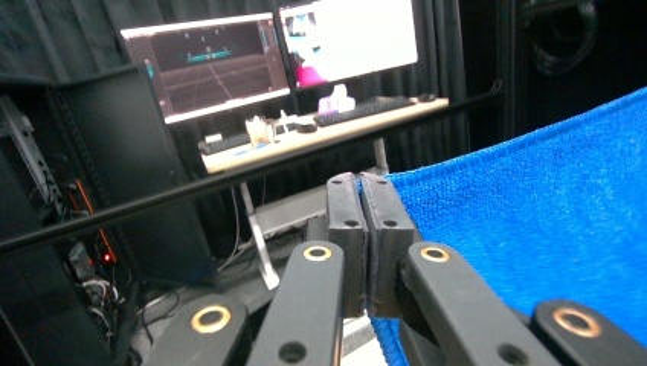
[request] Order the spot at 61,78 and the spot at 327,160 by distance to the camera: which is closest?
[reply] The spot at 61,78.
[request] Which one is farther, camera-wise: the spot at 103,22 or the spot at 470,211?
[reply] The spot at 103,22.
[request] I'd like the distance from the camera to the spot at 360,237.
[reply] ~0.08 meters.
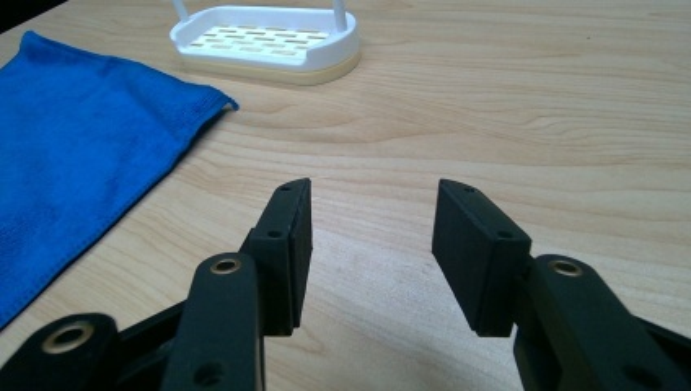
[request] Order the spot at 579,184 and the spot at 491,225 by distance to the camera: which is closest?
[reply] The spot at 491,225.
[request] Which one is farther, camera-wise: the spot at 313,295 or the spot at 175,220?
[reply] The spot at 175,220.
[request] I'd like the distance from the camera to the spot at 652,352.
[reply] ~0.05 meters.
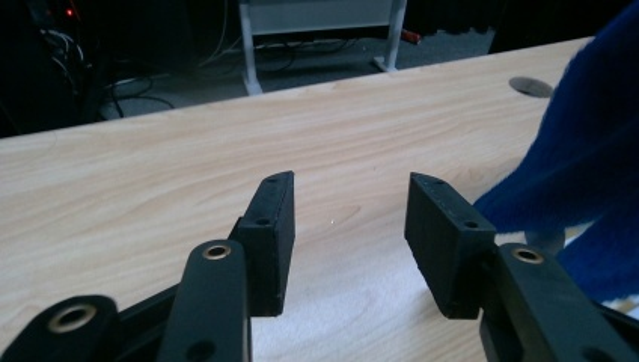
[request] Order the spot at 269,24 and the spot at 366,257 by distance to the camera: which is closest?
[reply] The spot at 366,257.
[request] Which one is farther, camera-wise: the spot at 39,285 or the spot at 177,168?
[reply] The spot at 177,168.
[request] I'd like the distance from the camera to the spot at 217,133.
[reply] ~0.29 meters.
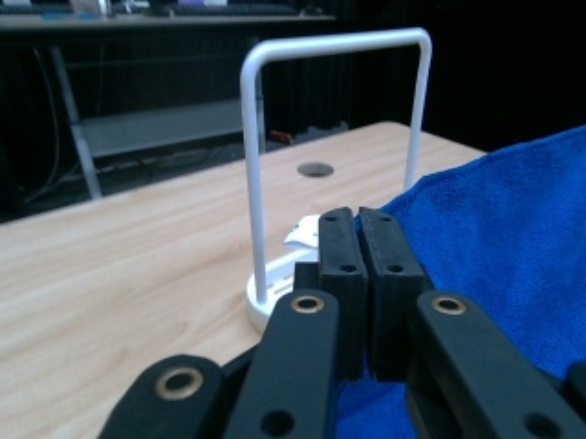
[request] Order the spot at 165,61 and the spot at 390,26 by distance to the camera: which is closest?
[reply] The spot at 390,26.
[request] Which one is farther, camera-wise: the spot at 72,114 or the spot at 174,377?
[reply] The spot at 72,114.
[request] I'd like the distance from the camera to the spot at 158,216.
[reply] ~0.43 meters.
